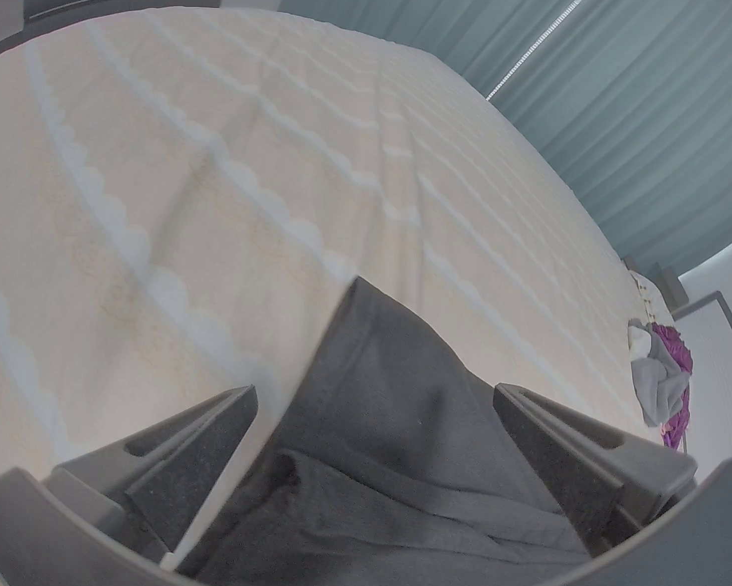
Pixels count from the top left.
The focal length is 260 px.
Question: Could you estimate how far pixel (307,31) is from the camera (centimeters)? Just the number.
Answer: 31.3

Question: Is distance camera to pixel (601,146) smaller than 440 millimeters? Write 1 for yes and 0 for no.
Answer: 0

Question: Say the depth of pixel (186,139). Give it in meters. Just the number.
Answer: 0.128

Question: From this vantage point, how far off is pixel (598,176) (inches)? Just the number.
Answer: 39.7

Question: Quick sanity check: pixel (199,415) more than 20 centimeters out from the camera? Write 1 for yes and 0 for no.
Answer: 0

